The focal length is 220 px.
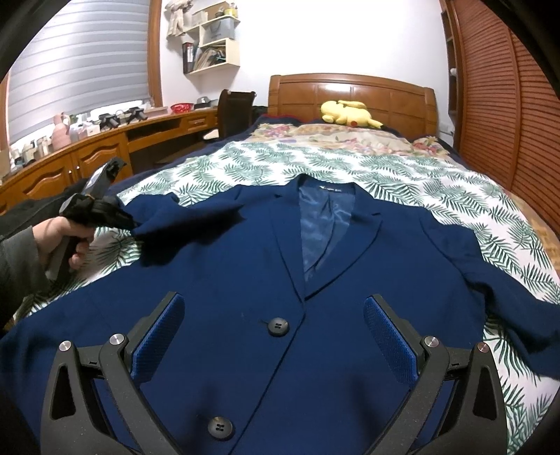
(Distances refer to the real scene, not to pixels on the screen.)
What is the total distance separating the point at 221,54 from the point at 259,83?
19.74 inches

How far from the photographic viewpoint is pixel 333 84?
1440 mm

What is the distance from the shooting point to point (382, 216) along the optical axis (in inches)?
13.98

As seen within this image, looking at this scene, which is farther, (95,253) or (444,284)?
(95,253)

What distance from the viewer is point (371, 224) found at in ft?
1.083

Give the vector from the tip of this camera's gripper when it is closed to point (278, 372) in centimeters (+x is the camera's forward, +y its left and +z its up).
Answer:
(1.3, -0.2, -7.2)

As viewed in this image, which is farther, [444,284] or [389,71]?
[389,71]

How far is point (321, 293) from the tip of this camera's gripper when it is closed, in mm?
110

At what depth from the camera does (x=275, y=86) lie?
63.88 inches

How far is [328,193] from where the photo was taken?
1.444ft

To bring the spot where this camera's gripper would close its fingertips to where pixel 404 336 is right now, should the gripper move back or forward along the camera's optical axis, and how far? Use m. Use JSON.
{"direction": "back", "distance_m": 0.062}

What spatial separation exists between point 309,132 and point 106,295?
1433 millimetres

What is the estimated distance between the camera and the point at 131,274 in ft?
0.770

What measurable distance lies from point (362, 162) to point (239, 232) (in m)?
0.594

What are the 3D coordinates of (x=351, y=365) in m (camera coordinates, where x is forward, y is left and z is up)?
(0.140, -0.061, -0.106)

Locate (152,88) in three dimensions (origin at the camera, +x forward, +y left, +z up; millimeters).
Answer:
(1392, 1105, 1301)

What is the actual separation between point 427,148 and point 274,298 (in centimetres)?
152.0

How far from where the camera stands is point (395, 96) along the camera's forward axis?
127.9 cm

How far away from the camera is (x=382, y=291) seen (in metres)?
0.212

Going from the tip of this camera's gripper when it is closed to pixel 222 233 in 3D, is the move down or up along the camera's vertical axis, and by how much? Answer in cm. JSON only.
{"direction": "up", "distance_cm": 3.5}

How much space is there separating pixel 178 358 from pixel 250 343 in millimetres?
65

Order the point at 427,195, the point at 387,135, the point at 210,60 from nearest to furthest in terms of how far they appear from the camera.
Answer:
the point at 427,195 < the point at 387,135 < the point at 210,60

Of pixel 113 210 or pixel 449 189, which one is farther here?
pixel 449 189

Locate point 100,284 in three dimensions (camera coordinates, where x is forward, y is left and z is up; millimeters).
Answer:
(203, 221, -66)

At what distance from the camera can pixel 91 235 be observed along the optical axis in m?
0.250

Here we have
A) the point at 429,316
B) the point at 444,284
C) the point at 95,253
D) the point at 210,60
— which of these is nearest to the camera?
the point at 429,316

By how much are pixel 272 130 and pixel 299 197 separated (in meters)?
1.200
